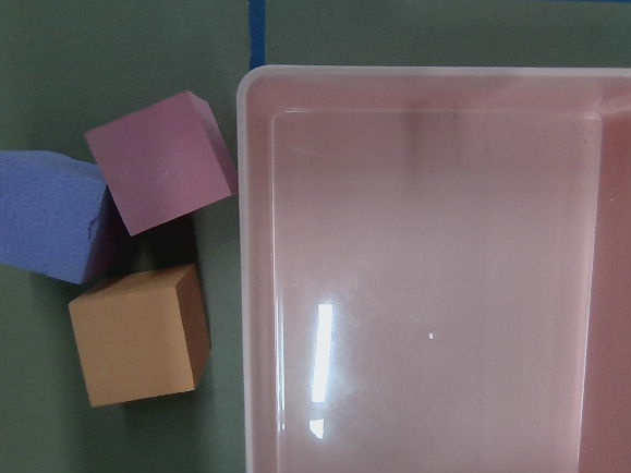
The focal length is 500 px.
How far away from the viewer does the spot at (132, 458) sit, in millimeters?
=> 360 mm.
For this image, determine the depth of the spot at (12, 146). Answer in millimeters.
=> 322 mm.
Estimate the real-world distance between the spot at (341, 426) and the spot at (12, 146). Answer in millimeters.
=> 290 mm.
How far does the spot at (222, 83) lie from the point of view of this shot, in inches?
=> 12.7 in.
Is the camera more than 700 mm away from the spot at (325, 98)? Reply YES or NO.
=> NO.
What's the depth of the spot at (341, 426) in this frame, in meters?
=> 0.361 m.
